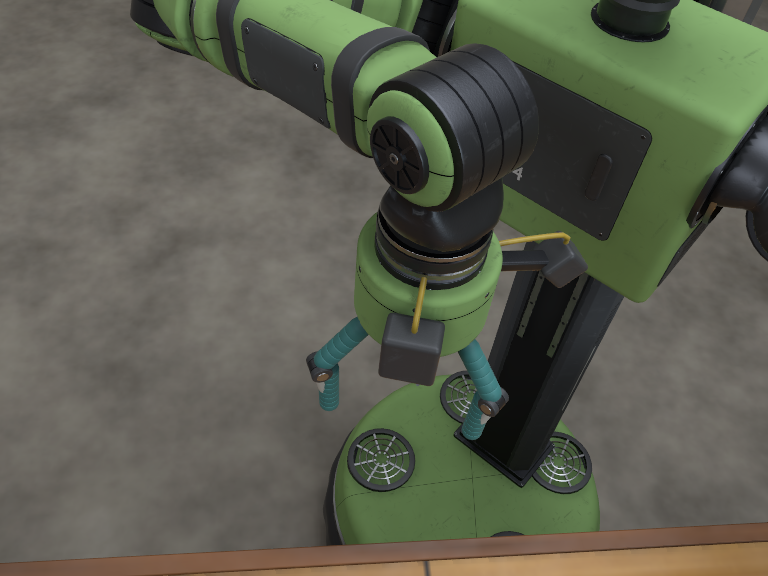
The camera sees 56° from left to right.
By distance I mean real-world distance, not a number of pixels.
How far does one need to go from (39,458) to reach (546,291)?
1.250 meters

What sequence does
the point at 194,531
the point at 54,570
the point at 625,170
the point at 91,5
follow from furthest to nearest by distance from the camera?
the point at 91,5 > the point at 194,531 > the point at 54,570 > the point at 625,170

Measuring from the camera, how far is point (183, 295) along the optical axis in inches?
78.28

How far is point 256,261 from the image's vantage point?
6.841 feet

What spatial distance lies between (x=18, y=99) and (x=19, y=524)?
5.070 ft

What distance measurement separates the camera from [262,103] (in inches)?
100.59

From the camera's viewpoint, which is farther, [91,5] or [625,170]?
[91,5]

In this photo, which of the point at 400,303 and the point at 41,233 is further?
the point at 41,233

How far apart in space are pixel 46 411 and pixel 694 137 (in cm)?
162.6

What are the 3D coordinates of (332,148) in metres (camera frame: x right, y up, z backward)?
(-0.173, 0.469, -2.427)

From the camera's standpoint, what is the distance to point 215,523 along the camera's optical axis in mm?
1593

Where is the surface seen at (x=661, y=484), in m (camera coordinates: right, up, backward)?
(0.664, -0.470, -1.728)

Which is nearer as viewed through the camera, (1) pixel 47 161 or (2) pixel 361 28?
(2) pixel 361 28

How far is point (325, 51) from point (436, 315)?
14.7 cm

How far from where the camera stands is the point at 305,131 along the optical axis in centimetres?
247.3

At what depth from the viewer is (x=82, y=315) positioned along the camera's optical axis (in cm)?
192.2

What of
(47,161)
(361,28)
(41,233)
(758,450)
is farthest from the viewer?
(47,161)

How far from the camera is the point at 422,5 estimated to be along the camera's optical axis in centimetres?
71.3

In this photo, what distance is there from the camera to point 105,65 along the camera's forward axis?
2.632 metres

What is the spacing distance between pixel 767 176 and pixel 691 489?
1358 millimetres

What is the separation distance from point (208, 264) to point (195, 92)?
2.697 ft

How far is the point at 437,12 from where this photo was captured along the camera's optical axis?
718 mm

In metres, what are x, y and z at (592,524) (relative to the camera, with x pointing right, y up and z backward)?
(0.407, -0.462, -1.410)
